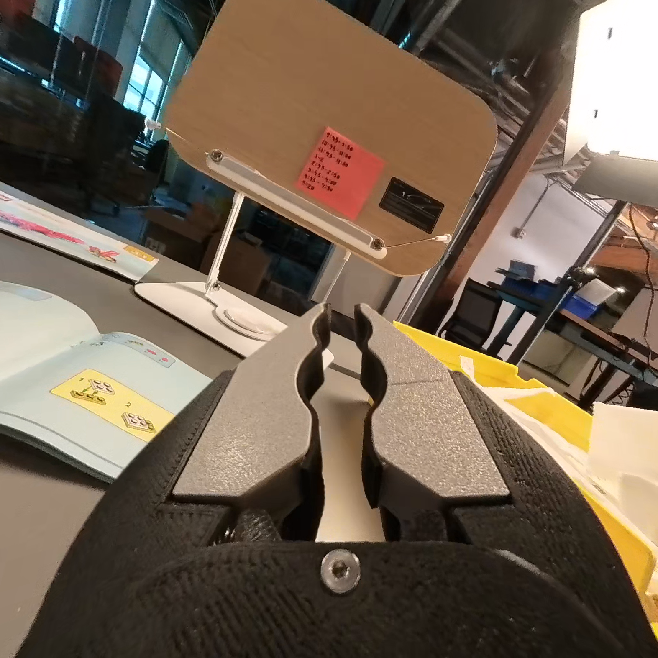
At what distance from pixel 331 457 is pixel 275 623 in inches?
9.17

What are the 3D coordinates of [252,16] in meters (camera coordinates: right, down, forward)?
(-0.081, -0.341, 0.382)

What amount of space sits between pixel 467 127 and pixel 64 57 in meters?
4.745

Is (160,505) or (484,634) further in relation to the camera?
(160,505)

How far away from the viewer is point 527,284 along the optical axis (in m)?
2.221

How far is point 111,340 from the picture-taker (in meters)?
0.258

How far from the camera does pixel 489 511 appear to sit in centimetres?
5.9

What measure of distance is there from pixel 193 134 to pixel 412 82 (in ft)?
0.836

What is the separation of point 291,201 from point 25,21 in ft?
14.174

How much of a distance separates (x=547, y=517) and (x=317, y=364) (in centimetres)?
7.0

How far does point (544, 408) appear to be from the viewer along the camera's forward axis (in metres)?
0.391

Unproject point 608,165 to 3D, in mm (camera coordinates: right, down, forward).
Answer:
(544, -315, 633)

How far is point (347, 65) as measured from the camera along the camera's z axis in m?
0.388

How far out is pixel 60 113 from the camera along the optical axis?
3.526 meters

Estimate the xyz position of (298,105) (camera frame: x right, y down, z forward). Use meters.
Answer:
(-0.032, -0.249, 0.385)

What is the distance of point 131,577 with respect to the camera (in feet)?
0.175

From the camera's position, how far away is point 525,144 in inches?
101.87

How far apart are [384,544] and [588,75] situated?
78.8 cm

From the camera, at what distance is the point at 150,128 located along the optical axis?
11.748 feet
